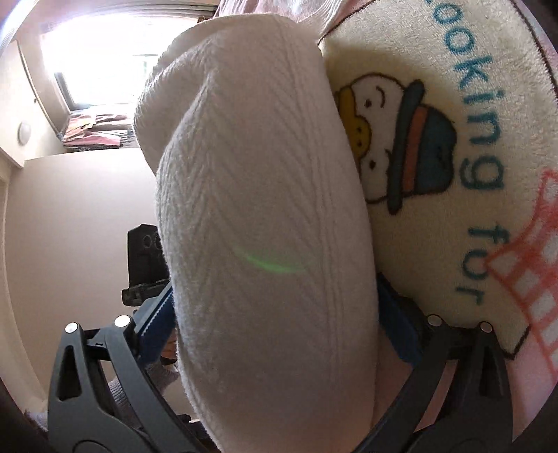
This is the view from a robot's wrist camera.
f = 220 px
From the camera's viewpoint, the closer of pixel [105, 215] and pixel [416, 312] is pixel [416, 312].
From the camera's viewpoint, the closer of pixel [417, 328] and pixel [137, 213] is pixel [417, 328].
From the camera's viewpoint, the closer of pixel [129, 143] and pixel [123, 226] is pixel [123, 226].
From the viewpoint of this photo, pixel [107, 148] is 1.7 metres away.
